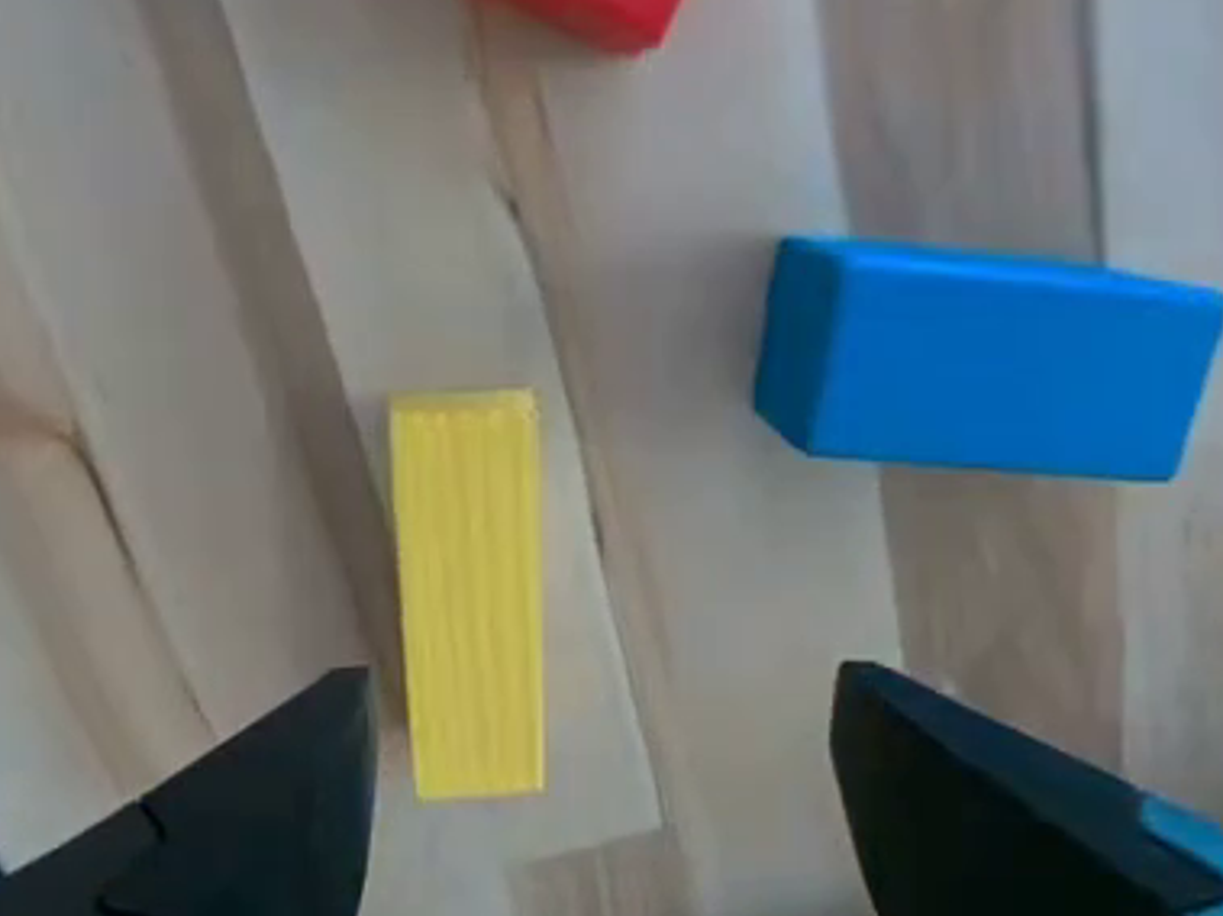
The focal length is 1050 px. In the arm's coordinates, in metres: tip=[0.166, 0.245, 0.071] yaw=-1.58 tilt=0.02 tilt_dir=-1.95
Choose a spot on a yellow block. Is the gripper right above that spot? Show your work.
Yellow block: at (466, 433)
Where the gripper would land: (562, 465)
Gap right in the image ≈ -0.016 m
Gap up in the image ≈ 0.011 m
Image right, in the arm's axes = (cos(yaw), sin(yaw)) = (cos(-1.58), sin(-1.58)) = (-0.009, -1.000)
Image up, in the arm's axes = (-sin(yaw), cos(yaw)) = (1.000, -0.009)
Move = gap right · image right + gap up · image up = -0.016 · (-0.009, -1.000) + 0.011 · (1.000, -0.009) = (0.011, 0.016) m
New position = tip + move = (0.166, 0.245) + (0.011, 0.016) = (0.177, 0.261) m
Length of the move = √(0.011² + 0.016²) = 0.019 m
Lined up (within 0.02 m)? 0.019 < 0.02, so yes
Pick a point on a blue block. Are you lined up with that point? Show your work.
Blue block: at (953, 359)
Where the gripper would land: (562, 465)
Gap right in the image ≈ 0.056 m
Gap up in the image ≈ 0.026 m
Image right, in the arm's axes = (cos(yaw), sin(yaw)) = (cos(-1.58), sin(-1.58)) = (-0.009, -1.000)
Image up, in the arm's axes = (-sin(yaw), cos(yaw)) = (1.000, -0.009)
Move = gap right · image right + gap up · image up = 0.056 · (-0.009, -1.000) + 0.026 · (1.000, -0.009) = (0.025, -0.056) m
New position = tip + move = (0.166, 0.245) + (0.025, -0.056) = (0.191, 0.189) m
Length of the move = √(0.025² + (-0.056)²) = 0.061 m
Lined up (within 0.02 m)? 0.061 ≥ 0.02, so no
